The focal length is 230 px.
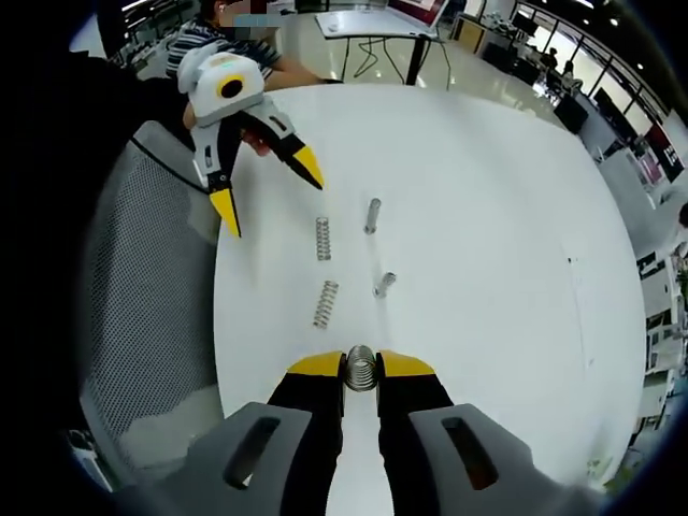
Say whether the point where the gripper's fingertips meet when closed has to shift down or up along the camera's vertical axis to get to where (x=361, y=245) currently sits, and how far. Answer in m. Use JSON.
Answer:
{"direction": "up", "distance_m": 0.073}

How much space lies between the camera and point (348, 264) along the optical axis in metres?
0.268

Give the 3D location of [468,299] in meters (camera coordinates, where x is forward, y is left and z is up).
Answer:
(0.257, -0.145, -0.056)

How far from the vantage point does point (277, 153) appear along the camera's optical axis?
0.721 ft

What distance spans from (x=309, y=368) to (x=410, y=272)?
0.201 meters

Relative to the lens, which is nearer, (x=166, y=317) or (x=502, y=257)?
(x=166, y=317)

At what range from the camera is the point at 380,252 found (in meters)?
0.276

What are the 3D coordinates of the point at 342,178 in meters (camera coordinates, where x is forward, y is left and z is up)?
(0.318, 0.015, 0.111)

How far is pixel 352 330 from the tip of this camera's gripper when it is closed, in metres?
0.116

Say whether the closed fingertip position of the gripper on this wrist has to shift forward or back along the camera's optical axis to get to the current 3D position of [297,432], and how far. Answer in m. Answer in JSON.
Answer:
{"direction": "back", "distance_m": 0.079}

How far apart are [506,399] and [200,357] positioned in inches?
16.12

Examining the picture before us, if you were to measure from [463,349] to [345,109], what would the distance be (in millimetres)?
461

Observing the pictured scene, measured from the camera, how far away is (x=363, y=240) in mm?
282

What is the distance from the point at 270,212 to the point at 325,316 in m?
0.158

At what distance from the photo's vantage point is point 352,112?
0.387m

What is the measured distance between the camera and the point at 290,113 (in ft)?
1.256

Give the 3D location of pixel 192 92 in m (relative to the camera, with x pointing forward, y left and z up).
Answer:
(0.129, 0.148, 0.150)

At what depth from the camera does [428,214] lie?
30.1cm

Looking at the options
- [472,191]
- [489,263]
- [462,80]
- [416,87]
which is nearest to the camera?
[489,263]

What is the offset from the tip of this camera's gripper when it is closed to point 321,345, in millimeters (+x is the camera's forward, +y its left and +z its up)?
(106, 37, -36)

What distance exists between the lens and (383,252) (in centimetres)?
27.7

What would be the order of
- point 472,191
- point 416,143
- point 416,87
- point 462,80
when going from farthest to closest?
point 462,80, point 416,87, point 416,143, point 472,191

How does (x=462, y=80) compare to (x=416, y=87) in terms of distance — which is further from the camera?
(x=462, y=80)

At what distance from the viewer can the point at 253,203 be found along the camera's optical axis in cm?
29.8

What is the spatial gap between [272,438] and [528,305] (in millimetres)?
349

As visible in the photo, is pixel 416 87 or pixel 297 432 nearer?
pixel 297 432

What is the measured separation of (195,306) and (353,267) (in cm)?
21.9
